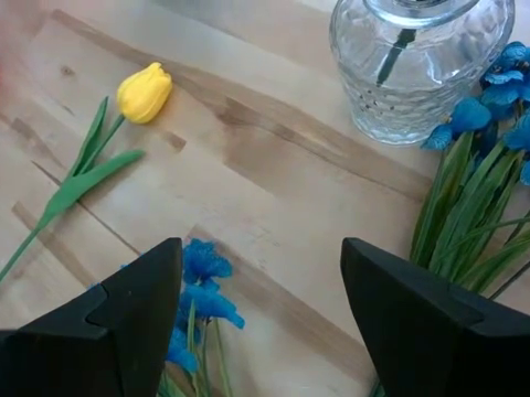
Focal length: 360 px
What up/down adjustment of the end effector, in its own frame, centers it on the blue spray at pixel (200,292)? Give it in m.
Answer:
down by 0.060 meters
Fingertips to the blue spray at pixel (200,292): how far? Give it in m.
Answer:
0.094 meters
